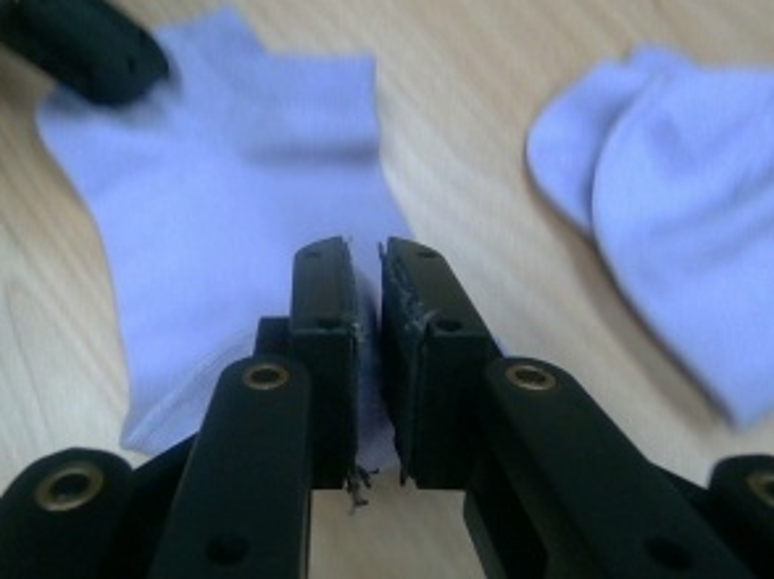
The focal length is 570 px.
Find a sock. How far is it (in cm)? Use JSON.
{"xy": [225, 172], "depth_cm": 16.4}
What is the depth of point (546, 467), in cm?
5.5
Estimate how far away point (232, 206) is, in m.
0.161
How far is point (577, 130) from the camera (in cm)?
16.7
